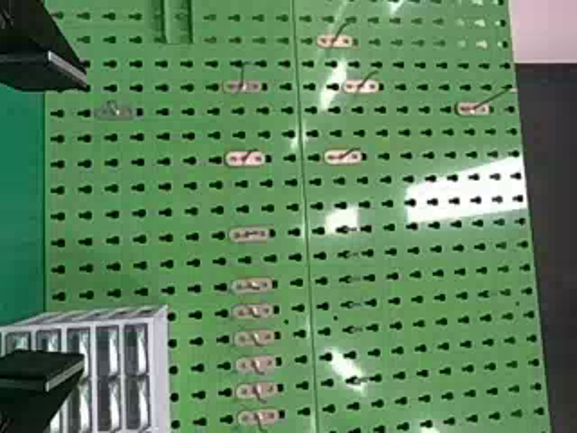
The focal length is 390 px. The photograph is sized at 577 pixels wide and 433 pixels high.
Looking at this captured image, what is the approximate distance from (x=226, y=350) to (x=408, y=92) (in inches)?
25.64

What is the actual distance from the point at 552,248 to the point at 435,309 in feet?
1.580

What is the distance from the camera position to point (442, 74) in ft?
2.839

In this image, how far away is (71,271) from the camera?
0.697 meters

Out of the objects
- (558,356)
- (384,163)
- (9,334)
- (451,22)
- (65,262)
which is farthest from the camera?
(558,356)

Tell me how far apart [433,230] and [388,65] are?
0.362m

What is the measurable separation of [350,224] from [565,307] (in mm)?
693

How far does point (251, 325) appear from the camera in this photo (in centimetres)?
74.7

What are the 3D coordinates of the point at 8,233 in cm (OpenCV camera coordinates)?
(-43.4, 2.7, 57.3)

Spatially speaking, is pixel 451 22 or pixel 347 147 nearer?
pixel 347 147

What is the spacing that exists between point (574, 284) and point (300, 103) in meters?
0.890

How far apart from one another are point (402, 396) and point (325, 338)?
0.647 feet

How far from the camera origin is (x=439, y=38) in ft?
2.863

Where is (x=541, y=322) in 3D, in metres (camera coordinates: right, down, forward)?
(0.658, 0.275, 1.044)

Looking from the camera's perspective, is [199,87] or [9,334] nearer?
[9,334]

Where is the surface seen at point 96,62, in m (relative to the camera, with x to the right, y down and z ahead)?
(-0.377, -0.303, 0.740)

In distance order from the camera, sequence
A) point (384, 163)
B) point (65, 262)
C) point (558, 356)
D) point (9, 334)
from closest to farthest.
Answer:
point (9, 334) → point (65, 262) → point (384, 163) → point (558, 356)

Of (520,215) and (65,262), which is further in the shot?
(520,215)

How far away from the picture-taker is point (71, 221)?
0.705 m

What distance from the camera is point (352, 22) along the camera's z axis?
2.699 ft

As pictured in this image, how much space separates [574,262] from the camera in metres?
1.080

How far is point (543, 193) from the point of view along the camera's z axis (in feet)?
3.508

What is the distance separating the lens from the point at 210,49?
782 mm
